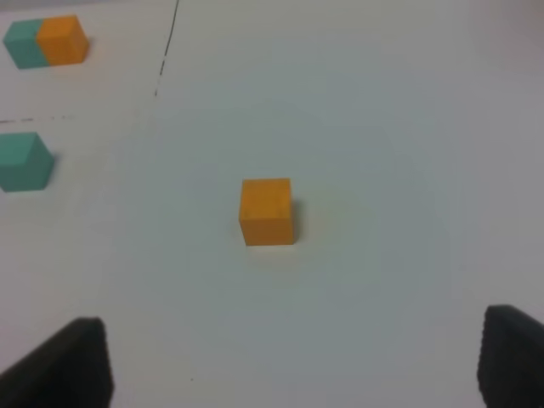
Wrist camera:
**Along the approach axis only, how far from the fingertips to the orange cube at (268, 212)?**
around 273 mm

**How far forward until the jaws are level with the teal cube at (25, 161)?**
around 347 mm

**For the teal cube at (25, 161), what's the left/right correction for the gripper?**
left: 223 mm

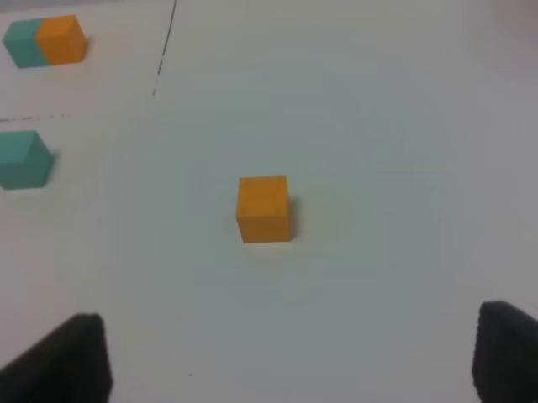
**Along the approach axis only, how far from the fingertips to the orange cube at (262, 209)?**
around 273 mm

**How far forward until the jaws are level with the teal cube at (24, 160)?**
around 346 mm

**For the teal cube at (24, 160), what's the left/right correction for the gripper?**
left: 223 mm

